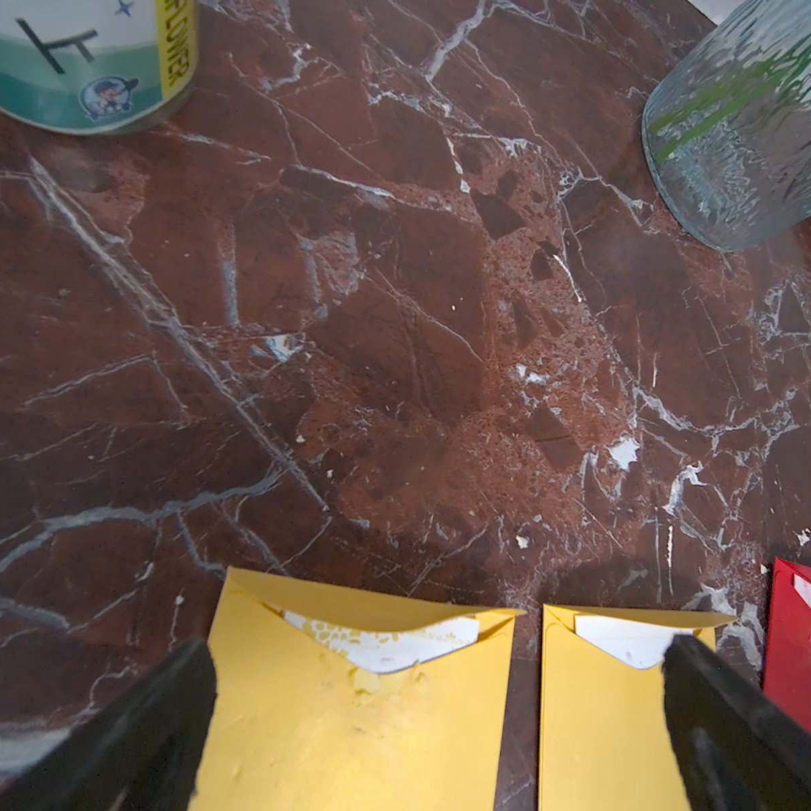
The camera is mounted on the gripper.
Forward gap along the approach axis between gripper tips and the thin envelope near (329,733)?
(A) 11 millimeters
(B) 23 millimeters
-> (B)
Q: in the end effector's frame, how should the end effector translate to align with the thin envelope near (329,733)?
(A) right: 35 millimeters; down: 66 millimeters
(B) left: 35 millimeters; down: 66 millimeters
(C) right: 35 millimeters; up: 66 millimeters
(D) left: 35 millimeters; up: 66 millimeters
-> (B)
